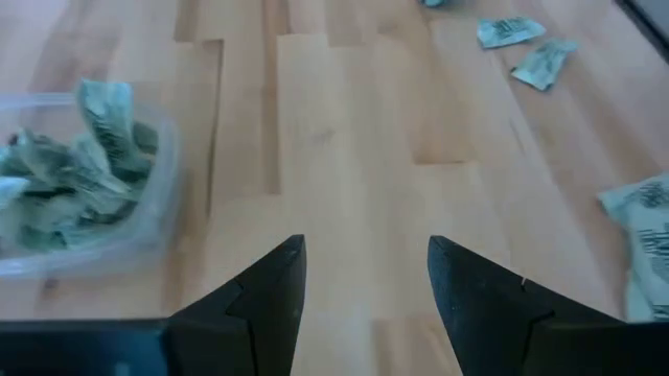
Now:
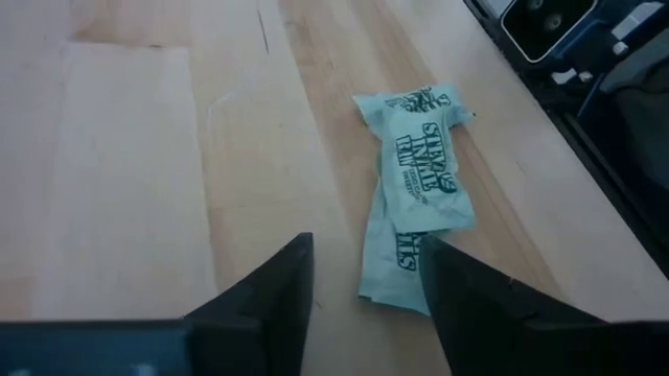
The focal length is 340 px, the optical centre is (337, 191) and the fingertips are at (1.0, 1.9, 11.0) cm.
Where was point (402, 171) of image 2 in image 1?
[648, 258]
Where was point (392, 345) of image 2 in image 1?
out of view
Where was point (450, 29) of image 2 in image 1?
out of view
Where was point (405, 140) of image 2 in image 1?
[648, 232]
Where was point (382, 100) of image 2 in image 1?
[621, 197]
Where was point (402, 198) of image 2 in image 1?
[652, 279]
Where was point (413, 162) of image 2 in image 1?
[657, 251]
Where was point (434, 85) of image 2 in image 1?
[660, 175]
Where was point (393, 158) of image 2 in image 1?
[639, 247]
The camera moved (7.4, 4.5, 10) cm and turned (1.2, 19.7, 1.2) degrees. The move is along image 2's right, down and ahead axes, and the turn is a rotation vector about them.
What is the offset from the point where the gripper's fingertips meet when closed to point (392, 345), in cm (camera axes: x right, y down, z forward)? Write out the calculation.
Match in image 1: out of view, so can't triangulate
Depth by eye ~ 10.4 cm
Right of the camera = (x - centre x) * depth / focal length = (392 - 337) * 10.4 / 340 = 1.7 cm
Down from the camera = (y - centre y) * depth / focal length = (345 - 191) * 10.4 / 340 = 4.7 cm
From the fingertips = (right, down, depth) - fingertips = (1.7, 4.7, 10.4) - (1.0, 1.9, 11.0) = (0.7, 2.8, -0.6) cm
Between the fingers? no
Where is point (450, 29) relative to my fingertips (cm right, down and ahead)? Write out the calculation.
Match in image 1: out of view, so can't triangulate
Depth by eye ~ 21.3 cm
Right of the camera = (x - centre x) * depth / focal length = (450 - 337) * 21.3 / 340 = 7.1 cm
Down from the camera = (y - centre y) * depth / focal length = (29 - 191) * 21.3 / 340 = -10.1 cm
From the fingertips = (right, down, depth) - fingertips = (7.1, -10.1, 21.3) - (1.0, 1.9, 11.0) = (6.1, -12.0, 10.3) cm
Between the fingers? no
